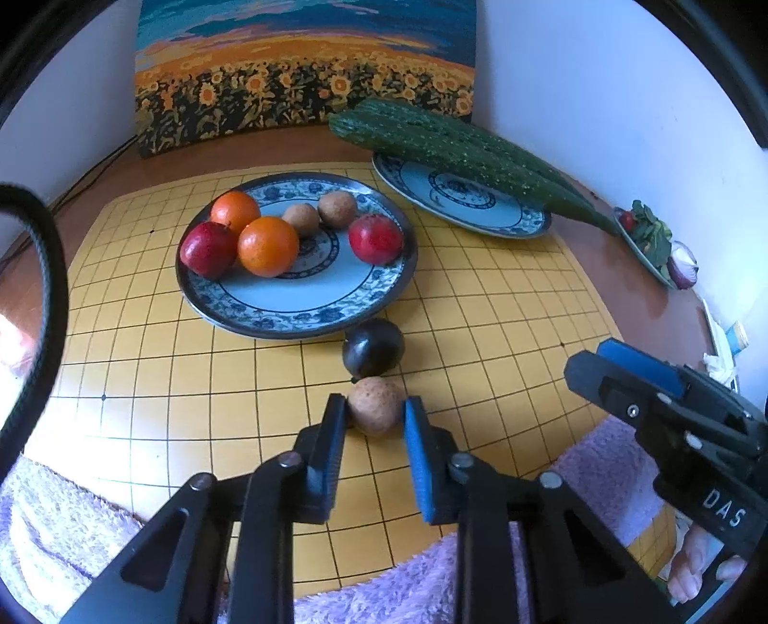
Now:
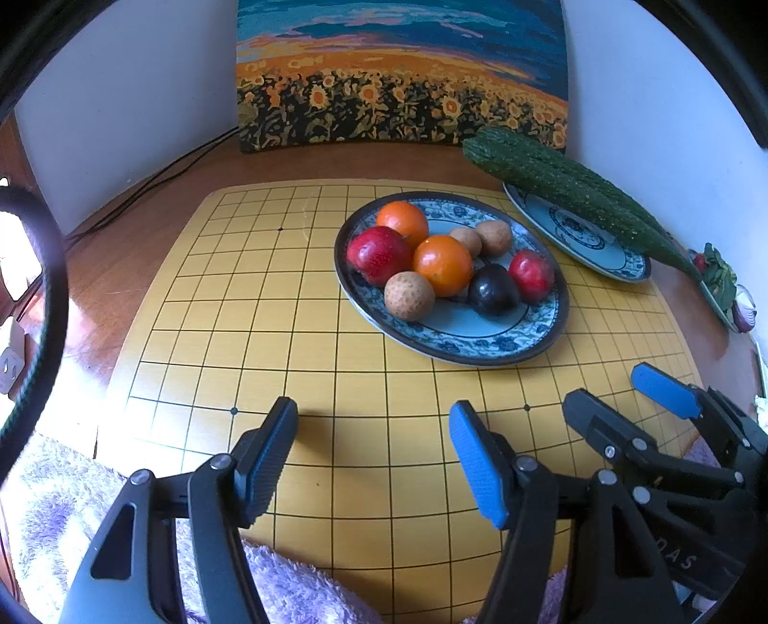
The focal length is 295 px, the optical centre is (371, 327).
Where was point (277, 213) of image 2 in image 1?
[152, 217]
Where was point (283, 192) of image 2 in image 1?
[162, 194]
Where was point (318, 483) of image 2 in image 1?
[157, 455]
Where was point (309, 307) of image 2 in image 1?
[161, 301]
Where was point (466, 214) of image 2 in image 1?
[322, 190]
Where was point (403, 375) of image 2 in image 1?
[227, 354]
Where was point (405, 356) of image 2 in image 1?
[231, 336]
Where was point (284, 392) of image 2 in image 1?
[135, 378]
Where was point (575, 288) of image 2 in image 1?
[443, 250]
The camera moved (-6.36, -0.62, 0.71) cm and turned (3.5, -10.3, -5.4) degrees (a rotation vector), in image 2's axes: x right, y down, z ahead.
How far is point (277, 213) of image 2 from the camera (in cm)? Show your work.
Same point in image 1: (152, 217)
Lens distortion: too large to triangulate
Depth by eye ≈ 21.1 cm
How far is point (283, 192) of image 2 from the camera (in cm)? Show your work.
Same point in image 1: (162, 194)
Lens distortion: too large to triangulate
Depth by eye ≈ 23.1 cm
